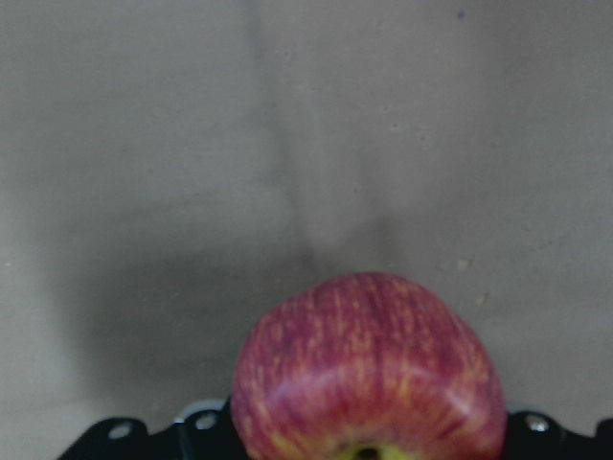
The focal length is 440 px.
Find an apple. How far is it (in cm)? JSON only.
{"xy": [360, 369], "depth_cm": 9.1}
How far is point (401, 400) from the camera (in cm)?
8.9
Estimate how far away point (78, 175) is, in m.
0.142
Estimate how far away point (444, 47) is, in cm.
13.0
